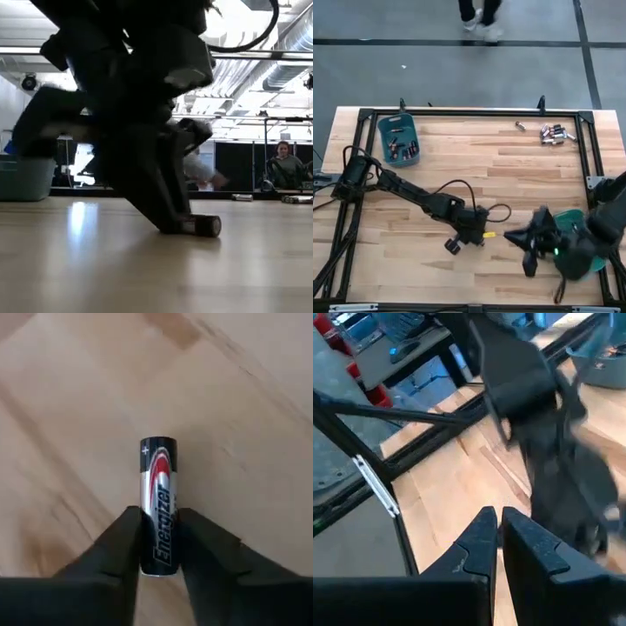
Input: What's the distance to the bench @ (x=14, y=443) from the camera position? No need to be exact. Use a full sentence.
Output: From where the picture was taken, the bench @ (x=14, y=443) is about 5 inches away.
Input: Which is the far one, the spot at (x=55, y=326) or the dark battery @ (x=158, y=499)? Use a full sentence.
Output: In terms of distance to the camera, between the spot at (x=55, y=326) and the dark battery @ (x=158, y=499) the larger belongs to the spot at (x=55, y=326).
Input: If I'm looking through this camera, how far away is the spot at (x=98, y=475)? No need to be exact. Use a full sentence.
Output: The spot at (x=98, y=475) lies at roughly 4 inches from the camera.
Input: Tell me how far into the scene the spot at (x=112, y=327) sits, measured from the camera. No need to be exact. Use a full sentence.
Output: From the look of it, the spot at (x=112, y=327) is 5 inches from the camera.
